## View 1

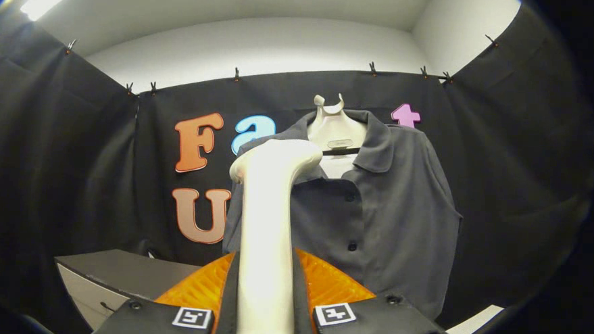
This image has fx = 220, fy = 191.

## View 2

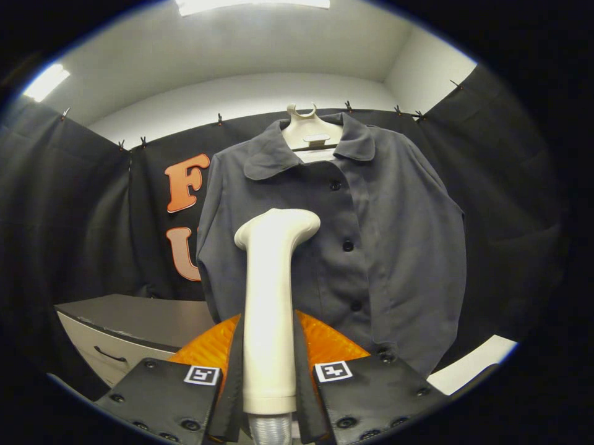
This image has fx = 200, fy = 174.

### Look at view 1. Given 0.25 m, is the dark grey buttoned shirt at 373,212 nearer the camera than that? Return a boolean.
false

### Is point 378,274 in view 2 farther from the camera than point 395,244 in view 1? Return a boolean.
false

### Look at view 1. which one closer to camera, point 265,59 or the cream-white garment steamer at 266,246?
the cream-white garment steamer at 266,246

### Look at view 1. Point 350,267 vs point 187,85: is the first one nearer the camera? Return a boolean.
true

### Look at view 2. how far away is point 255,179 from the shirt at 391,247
roughly 0.233 m

